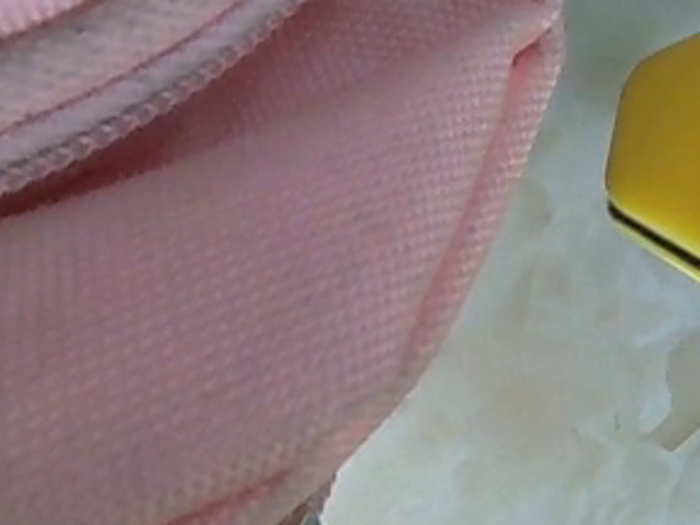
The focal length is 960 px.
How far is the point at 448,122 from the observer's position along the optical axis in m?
0.087

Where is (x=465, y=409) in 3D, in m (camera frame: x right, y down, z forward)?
(0.025, 0.032, 0.205)

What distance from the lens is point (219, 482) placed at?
74 mm

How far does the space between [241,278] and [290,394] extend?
0.033 ft

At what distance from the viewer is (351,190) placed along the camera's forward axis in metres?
0.081

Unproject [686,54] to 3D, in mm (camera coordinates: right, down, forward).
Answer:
(30, -19, 90)

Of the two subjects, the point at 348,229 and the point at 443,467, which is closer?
the point at 348,229

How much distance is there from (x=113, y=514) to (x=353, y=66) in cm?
4.4

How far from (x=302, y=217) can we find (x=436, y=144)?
0.60 inches

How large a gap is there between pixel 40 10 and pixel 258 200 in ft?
0.070

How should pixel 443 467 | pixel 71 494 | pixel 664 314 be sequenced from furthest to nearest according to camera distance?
1. pixel 664 314
2. pixel 443 467
3. pixel 71 494

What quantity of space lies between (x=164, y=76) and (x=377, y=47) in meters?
0.021

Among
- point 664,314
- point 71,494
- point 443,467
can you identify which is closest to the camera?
point 71,494

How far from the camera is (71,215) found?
0.074 meters

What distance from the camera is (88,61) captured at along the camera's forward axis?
0.237 feet

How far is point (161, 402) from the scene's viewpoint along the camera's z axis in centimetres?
7.1

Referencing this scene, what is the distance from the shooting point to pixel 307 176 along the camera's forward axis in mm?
79

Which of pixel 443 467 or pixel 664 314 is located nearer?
pixel 443 467

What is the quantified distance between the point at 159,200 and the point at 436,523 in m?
0.144

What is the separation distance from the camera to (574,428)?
22.0 cm

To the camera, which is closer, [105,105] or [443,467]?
[105,105]

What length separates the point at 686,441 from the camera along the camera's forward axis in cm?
23.9

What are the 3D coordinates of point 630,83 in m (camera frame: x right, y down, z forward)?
(0.027, -0.017, 0.097)
